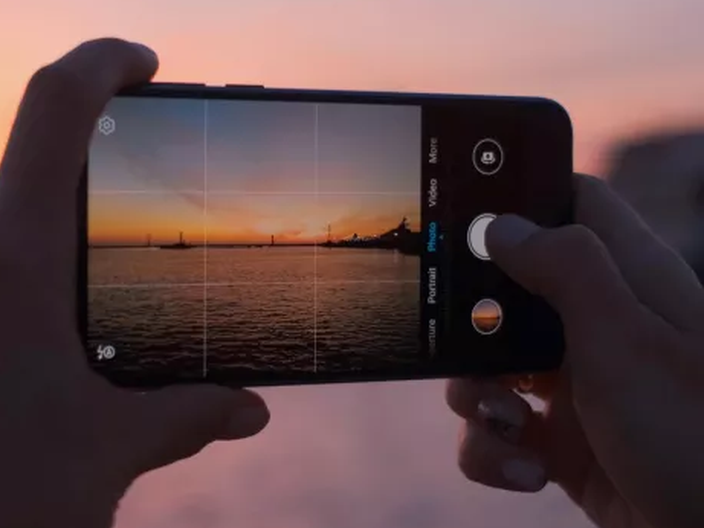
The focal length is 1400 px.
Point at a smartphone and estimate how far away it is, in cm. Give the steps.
Location: (312, 235)
Edges: (83, 244), (568, 217)
Apparent size = √((568 − 83)² + (244 − 217)²) = 486 px
Physical size ≈ 14.8 cm
Distance = focal length × physical size ÷ apparent size = 1400 × 14.8 ÷ 486 = 42.6 cm
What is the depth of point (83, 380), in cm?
35.6
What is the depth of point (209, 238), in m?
0.41
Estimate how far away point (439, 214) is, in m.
0.44
